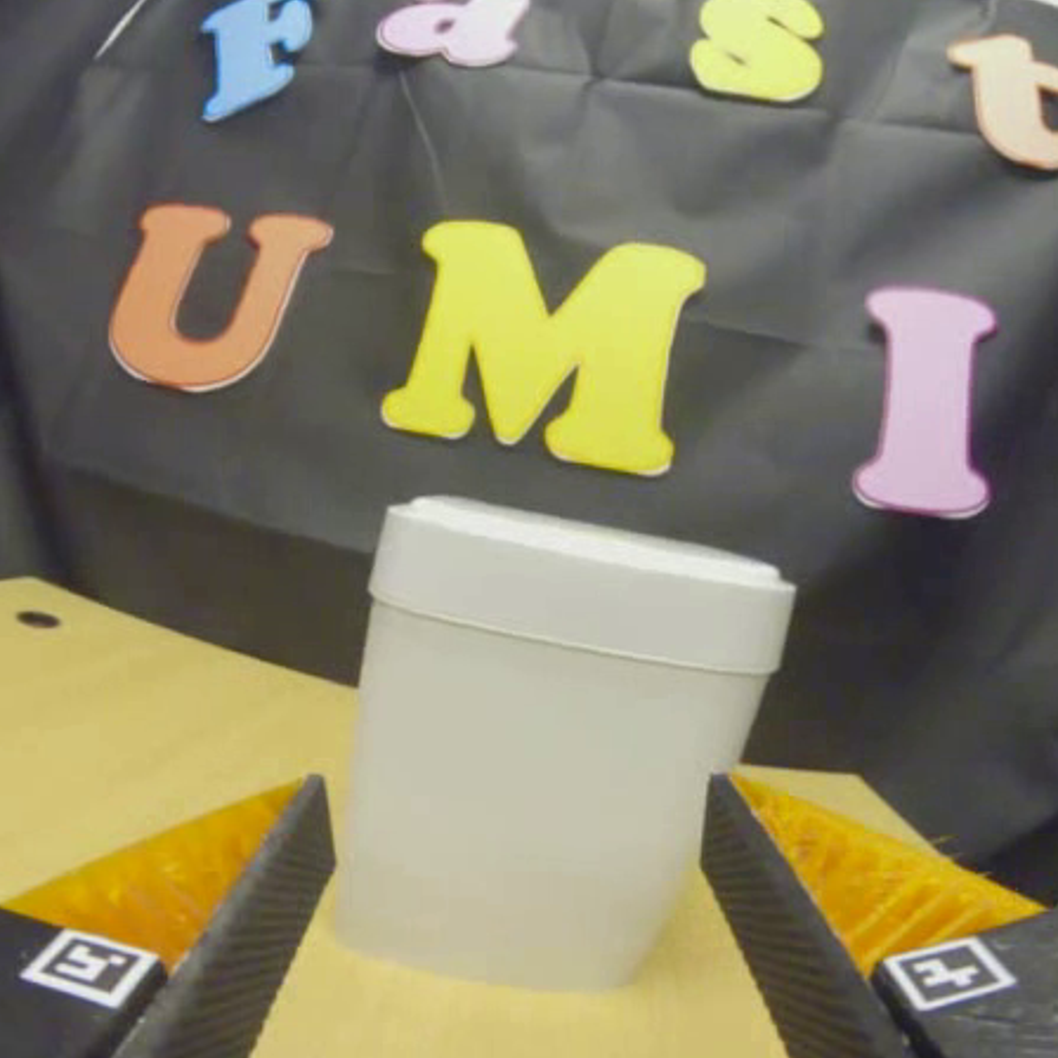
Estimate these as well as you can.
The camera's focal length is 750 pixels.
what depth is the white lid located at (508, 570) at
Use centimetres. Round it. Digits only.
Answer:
31
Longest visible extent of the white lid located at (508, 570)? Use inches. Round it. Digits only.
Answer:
7
